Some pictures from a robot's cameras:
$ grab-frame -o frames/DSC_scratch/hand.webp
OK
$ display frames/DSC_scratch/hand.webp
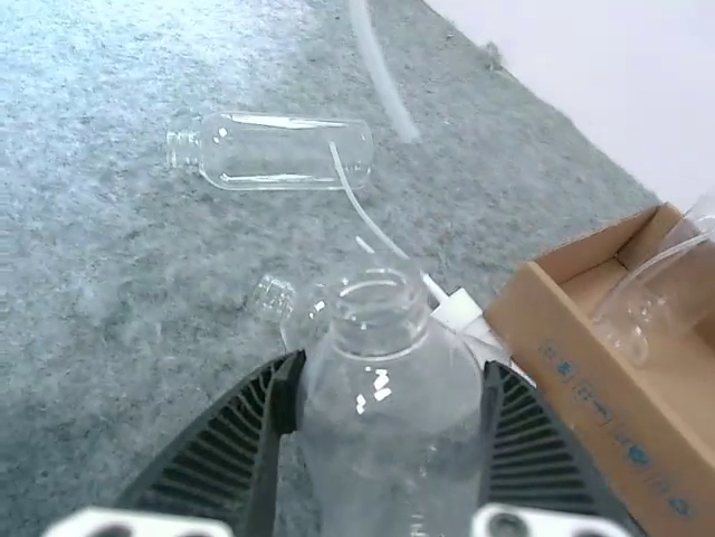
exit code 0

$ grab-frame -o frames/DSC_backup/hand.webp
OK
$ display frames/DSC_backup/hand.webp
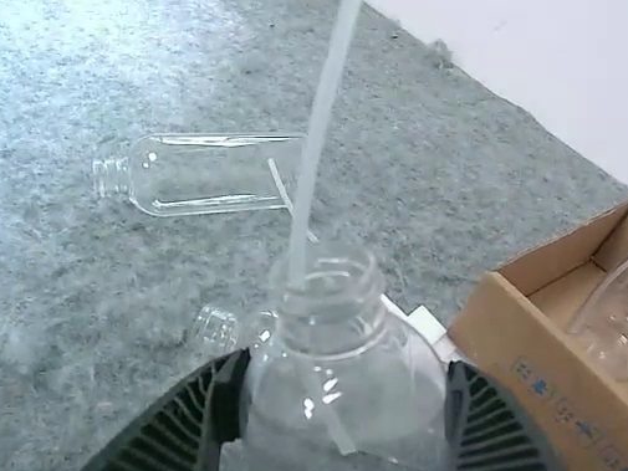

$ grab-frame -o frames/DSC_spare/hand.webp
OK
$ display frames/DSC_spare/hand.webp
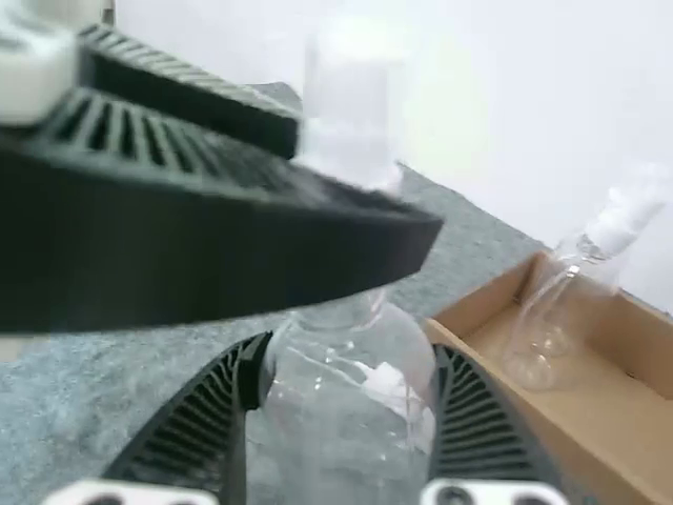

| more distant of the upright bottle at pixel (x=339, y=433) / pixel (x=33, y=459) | pixel (x=33, y=459) |
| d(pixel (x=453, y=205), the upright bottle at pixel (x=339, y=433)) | 0.438 m |
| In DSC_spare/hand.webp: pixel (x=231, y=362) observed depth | 0.110 m |
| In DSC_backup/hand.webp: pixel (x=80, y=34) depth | 0.415 m |
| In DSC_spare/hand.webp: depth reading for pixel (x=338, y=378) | 0.106 m |
